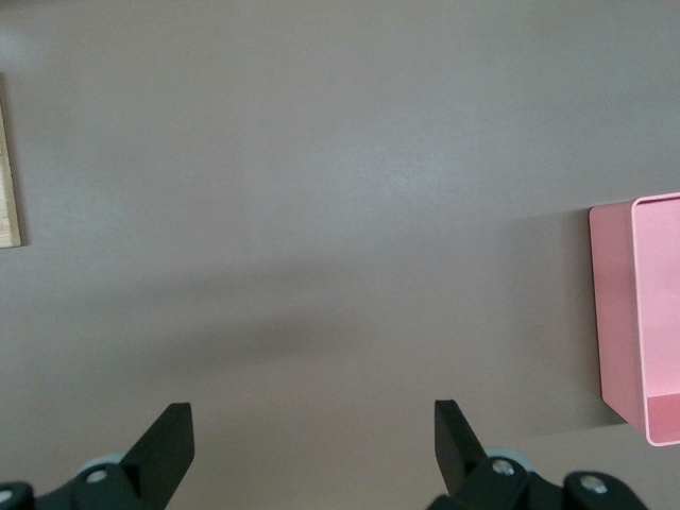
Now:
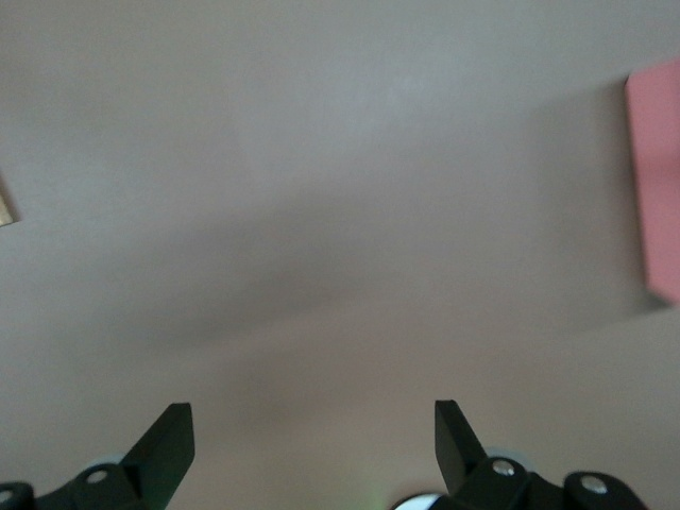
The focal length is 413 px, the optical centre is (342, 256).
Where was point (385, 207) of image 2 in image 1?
[366, 288]
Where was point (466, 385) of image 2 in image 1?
[421, 473]
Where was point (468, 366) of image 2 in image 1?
[424, 453]
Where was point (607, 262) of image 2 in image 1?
[564, 371]
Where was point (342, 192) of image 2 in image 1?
[329, 268]
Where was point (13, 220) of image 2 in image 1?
[21, 244]
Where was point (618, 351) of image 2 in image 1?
[571, 460]
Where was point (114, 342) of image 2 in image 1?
[85, 375]
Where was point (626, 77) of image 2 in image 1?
[589, 208]
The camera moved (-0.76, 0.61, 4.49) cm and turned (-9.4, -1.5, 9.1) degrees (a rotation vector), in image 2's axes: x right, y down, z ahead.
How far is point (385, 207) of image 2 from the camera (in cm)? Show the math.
Match in image 1: (366, 288)
Lens distortion: small
Corrected for the turn = (366, 288) rotated by (9.4, 1.5, -9.1) degrees = (376, 215)
Shift in x = 376 - 385 = -9 px, too small to triangulate
Depth by eye ≈ 54.8 cm
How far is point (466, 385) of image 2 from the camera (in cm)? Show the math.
Match in image 1: (421, 473)
Lens distortion: small
Corrected for the turn = (421, 473) rotated by (9.4, 1.5, -9.1) degrees = (453, 379)
Shift in x = 453 - 466 = -13 px
Pixels from centre = 453 - 342 = 111 px
Depth = (focal length × move right - pixels from centre × move ahead) / shift = (413 × (-0.76) - 111 × 4.49) / (-13) = (-313.88 - 498.39) / (-13) = -812.27 / (-13) = 62.5 cm
